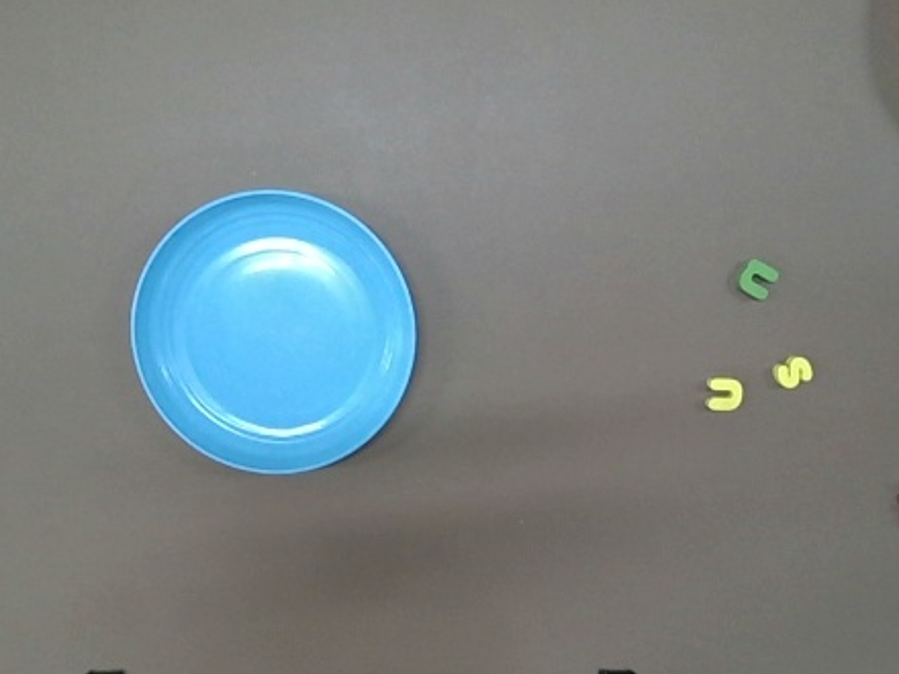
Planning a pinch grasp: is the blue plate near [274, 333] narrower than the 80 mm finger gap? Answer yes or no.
No.
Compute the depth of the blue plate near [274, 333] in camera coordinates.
22.3 in.
